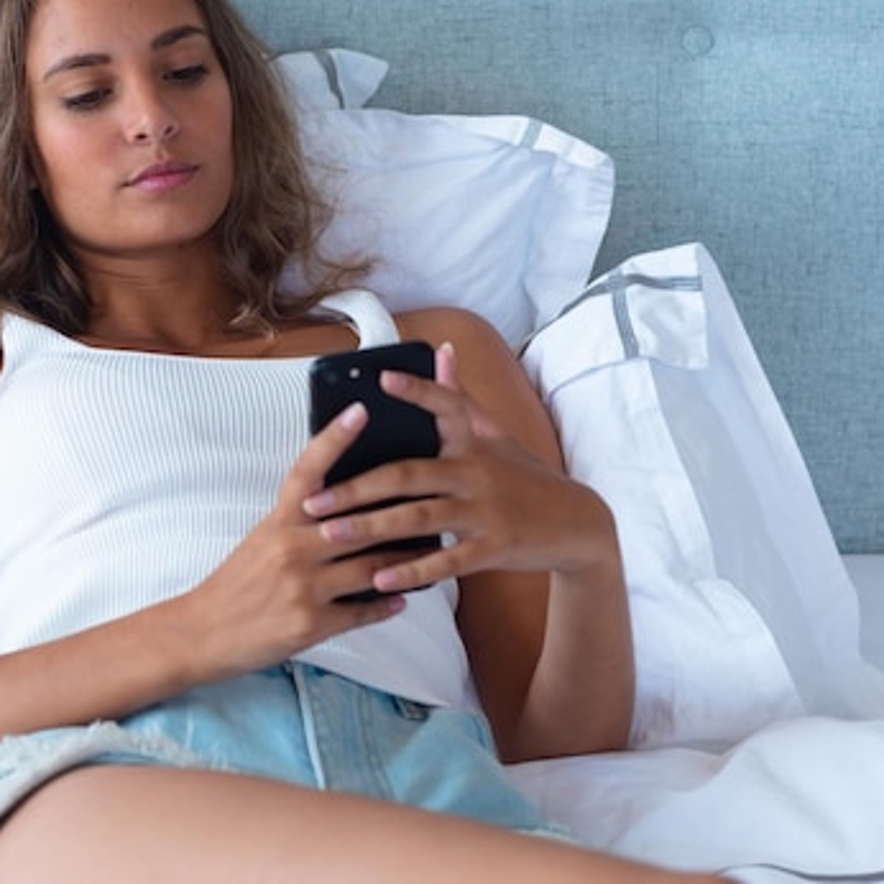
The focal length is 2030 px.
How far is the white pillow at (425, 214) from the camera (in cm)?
172.0
